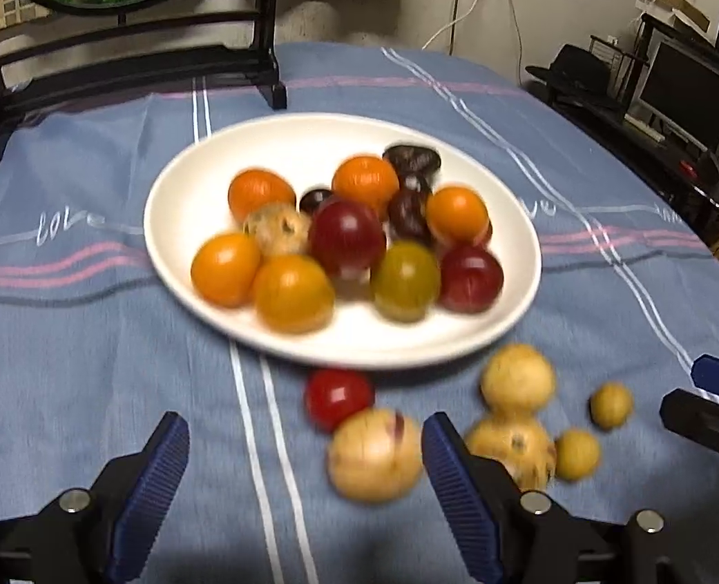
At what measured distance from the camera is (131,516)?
0.066 m

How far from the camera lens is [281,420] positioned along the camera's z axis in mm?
189

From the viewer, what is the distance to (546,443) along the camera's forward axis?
0.551 ft

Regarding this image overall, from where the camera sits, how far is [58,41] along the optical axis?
0.327 m

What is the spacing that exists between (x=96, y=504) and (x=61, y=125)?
477 mm

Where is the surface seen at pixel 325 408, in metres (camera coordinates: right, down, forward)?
(-0.014, 0.050, 0.176)

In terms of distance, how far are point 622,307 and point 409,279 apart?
19.4 cm

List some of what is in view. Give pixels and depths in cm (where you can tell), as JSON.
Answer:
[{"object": "big yellow fruit", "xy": [376, 455], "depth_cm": 15.3}, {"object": "red fruit", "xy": [338, 398], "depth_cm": 17.7}, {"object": "monitor", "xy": [697, 91]}, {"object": "white plate", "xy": [179, 195], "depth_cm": 26.4}, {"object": "black stand", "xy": [124, 70], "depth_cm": 39.6}]

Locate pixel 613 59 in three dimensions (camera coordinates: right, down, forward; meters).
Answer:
(0.938, -0.823, 1.151)

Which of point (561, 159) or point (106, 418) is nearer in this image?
point (106, 418)

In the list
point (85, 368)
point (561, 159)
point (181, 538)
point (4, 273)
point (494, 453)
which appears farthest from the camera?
point (561, 159)

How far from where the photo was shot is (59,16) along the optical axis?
71.2 cm

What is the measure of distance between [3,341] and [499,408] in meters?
0.276

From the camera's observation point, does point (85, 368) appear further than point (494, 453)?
Yes

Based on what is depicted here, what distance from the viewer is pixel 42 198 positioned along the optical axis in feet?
0.882

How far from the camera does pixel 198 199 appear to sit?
27.5 centimetres

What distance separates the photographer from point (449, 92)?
1.720ft

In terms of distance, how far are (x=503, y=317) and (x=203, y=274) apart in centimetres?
15.7
